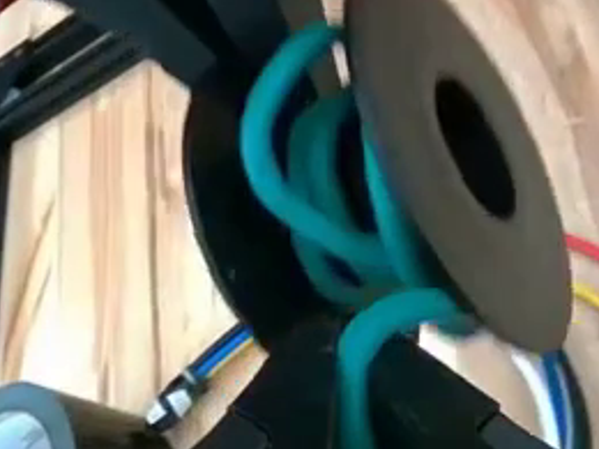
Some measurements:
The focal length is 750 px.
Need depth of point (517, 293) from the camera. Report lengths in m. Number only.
0.118

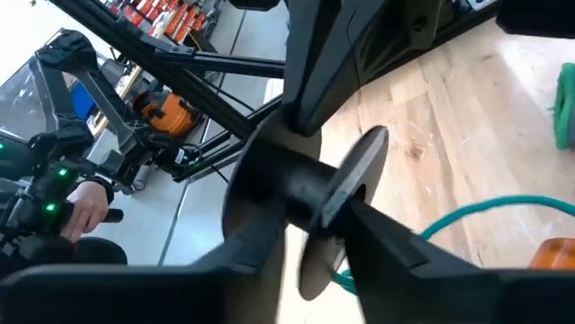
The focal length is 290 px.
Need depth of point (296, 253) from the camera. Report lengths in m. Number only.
0.371

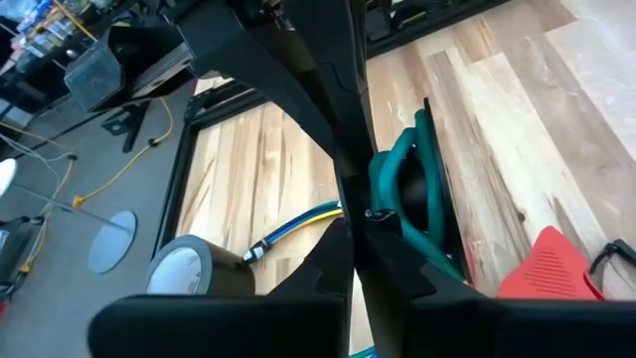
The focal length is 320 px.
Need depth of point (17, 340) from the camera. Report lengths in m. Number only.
1.964

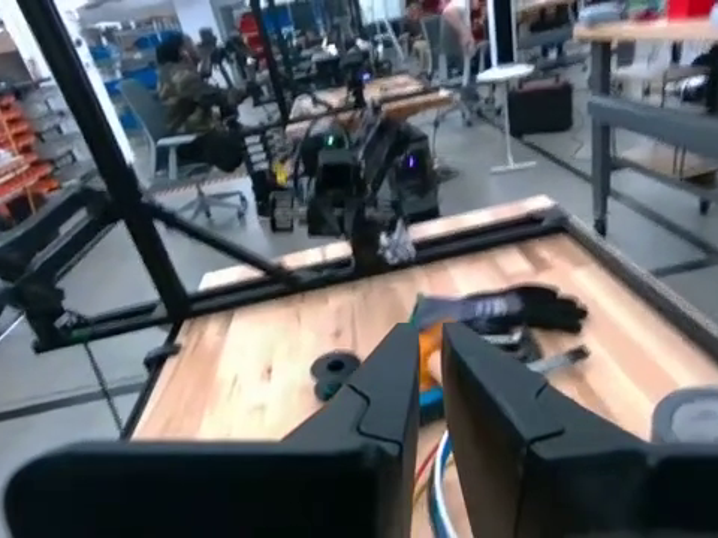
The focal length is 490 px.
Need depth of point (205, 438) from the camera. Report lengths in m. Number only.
0.626

